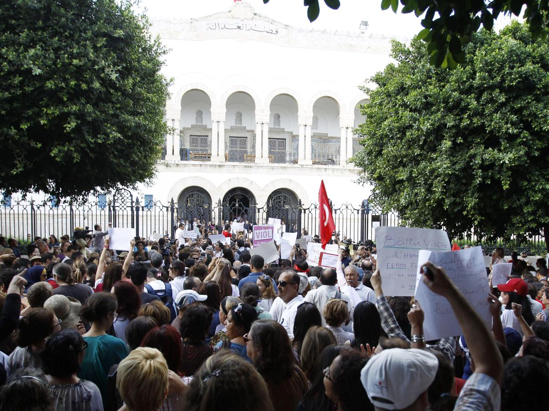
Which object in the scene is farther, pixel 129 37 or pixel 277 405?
pixel 129 37

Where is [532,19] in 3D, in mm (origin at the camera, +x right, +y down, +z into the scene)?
(2575, -1866, 5068)

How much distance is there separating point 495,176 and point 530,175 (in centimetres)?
85

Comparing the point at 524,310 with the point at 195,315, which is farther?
the point at 524,310

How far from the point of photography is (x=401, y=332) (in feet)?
13.9

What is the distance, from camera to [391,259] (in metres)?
4.66

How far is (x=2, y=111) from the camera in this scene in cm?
1185

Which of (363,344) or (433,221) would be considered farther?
(433,221)

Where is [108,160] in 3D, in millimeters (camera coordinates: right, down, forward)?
(-4595, -1256, 14089)

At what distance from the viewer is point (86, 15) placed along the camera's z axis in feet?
44.8

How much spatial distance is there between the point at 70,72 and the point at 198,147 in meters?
24.6

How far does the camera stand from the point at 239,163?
3369 centimetres

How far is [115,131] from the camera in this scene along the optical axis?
13283 mm

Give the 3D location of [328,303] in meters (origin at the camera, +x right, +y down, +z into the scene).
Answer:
(0.51, 0.93, 4.83)

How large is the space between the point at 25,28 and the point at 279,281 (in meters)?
10.3

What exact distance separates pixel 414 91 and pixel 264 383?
42.0 feet

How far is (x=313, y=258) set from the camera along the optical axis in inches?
379

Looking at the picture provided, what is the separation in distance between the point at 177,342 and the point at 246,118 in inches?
1404

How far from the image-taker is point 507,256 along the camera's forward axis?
21321 mm

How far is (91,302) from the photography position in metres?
4.18

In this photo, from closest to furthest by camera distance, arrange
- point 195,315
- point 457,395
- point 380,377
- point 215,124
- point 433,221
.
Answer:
point 380,377
point 457,395
point 195,315
point 433,221
point 215,124

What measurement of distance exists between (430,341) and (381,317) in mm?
1984

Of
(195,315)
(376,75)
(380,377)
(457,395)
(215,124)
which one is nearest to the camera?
(380,377)
